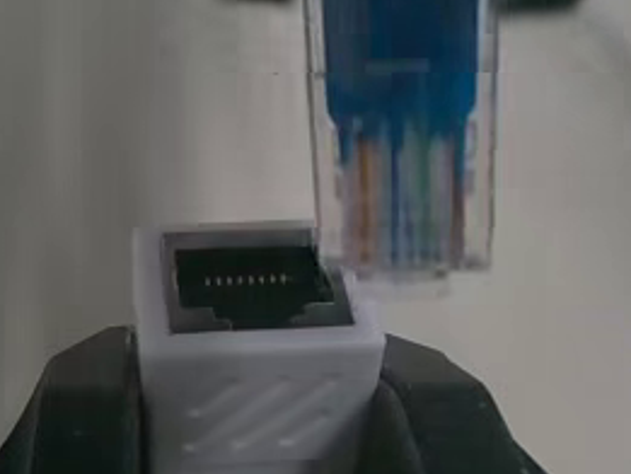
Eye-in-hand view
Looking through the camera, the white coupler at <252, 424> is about 8.1 cm away.
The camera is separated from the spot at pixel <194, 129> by 15.9 cm.
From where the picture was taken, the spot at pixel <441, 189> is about 7.0 cm away.
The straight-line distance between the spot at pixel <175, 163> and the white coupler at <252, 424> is 7.7 cm.
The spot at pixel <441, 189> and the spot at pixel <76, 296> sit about 7.0 cm from each other.
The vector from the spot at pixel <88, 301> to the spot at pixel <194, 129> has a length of 4.4 cm.
